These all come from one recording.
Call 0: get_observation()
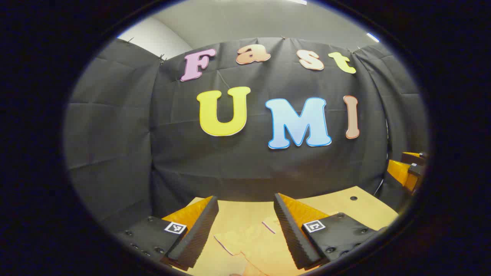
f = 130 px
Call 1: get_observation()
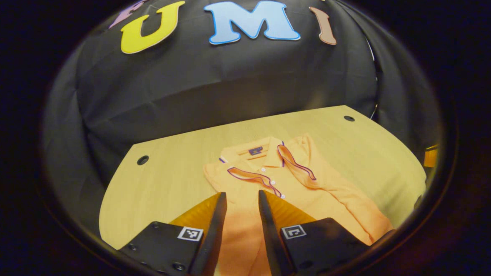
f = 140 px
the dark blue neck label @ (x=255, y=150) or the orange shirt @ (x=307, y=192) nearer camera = orange shirt
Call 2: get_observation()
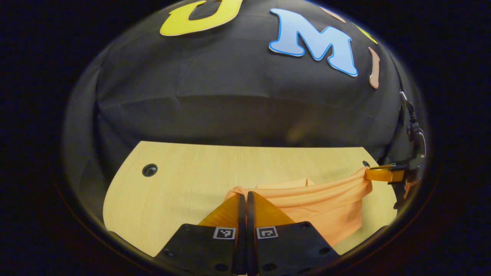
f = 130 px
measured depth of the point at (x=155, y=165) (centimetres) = 32.1
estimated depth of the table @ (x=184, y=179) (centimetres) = 30.1
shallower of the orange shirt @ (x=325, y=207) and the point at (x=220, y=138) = orange shirt @ (x=325, y=207)
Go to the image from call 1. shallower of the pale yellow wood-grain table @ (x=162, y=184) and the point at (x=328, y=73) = pale yellow wood-grain table @ (x=162, y=184)
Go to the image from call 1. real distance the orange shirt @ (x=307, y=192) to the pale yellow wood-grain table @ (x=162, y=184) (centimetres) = 37.2
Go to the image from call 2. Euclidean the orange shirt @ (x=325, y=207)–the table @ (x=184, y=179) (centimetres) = 37.7
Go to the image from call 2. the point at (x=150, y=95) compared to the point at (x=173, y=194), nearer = point at (x=173, y=194)
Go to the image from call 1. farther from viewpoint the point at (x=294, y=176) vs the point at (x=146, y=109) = point at (x=146, y=109)
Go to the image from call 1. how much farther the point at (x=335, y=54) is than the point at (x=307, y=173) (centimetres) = 21.4
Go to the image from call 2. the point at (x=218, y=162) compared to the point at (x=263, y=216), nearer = point at (x=263, y=216)
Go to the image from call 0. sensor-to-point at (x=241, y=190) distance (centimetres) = 75.0
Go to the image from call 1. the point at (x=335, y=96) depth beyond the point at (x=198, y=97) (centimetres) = 10.4
